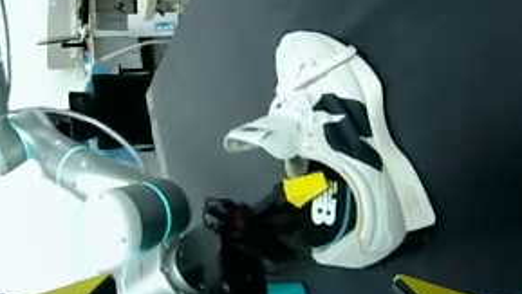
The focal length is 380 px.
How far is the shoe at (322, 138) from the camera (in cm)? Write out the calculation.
True size ≈ 20.5 cm
Endpoints: (278, 83), (403, 239)
Size in pixels = √((403 - 278)² + (239 - 83)²) = 200 px
Depth = focal length · true size / size in pixels = 380 · 20.5 / 200 = 39.0 cm
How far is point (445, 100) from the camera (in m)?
0.329
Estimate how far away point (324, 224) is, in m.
0.354
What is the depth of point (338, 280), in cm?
48.9
